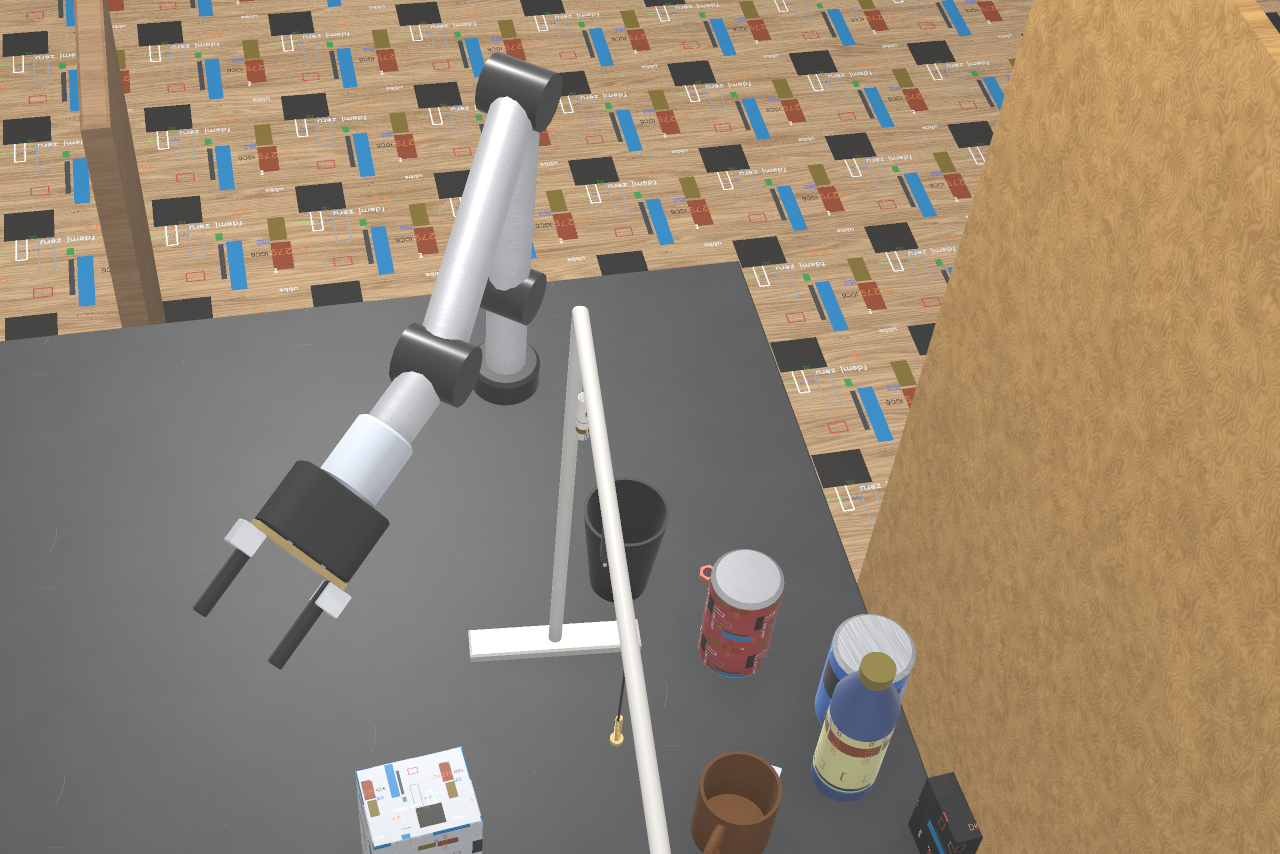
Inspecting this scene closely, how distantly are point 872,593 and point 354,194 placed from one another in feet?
4.566

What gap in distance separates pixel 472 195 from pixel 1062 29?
0.648 meters

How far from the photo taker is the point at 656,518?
5.488ft

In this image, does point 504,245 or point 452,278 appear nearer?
point 452,278

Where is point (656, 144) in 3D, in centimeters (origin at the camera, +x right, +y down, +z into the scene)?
(3.3, -56.6, 356.3)

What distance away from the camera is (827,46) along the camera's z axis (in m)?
3.809

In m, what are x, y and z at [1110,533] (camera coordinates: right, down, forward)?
(0.479, 0.109, 1.812)

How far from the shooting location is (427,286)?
3.263 metres

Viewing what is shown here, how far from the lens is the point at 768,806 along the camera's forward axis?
1550 millimetres

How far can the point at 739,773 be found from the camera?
1551 mm

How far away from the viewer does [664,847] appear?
1.044 meters

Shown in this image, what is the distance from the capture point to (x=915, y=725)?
8.082 feet

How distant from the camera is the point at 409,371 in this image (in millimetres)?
1482

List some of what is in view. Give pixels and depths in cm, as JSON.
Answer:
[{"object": "bottle", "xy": [857, 730], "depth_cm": 149.5}, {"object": "cup", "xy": [637, 526], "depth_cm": 170.2}]

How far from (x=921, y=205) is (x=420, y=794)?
2.368 m

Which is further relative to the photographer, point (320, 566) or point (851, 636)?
point (851, 636)

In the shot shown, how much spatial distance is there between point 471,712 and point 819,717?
31.8cm
